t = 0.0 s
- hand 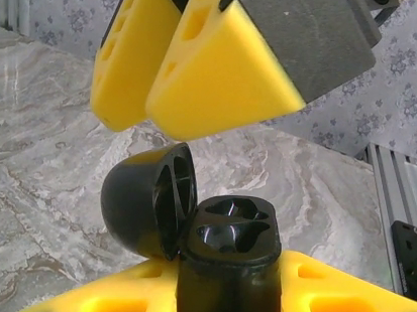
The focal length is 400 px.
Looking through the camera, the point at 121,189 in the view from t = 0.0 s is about 0.09 m away.
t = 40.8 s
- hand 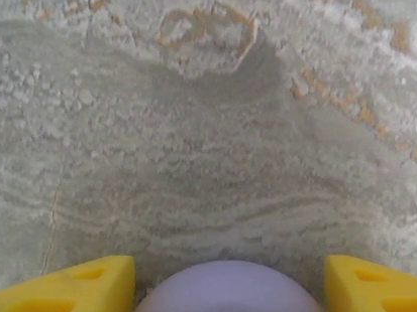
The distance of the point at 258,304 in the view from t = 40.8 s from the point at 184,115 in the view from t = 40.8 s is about 0.04 m.
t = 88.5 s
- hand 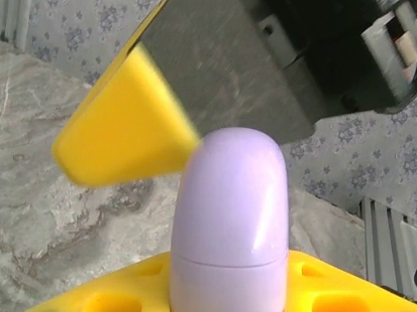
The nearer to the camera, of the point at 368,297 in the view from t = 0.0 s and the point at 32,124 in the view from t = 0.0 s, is the point at 368,297 in the view from t = 0.0 s.
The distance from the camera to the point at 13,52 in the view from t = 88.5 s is 0.68 m.
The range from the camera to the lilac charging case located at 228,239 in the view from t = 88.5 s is 0.07 m.
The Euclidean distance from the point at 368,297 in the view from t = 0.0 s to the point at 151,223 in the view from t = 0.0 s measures 0.04 m.
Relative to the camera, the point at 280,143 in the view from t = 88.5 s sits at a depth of 0.11 m.
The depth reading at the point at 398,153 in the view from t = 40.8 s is 0.09 m.
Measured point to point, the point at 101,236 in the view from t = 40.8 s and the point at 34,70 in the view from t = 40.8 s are 0.04 m apart.
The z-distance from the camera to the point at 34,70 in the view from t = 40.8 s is 0.09 m.
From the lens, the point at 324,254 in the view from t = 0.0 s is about 0.48 m away.
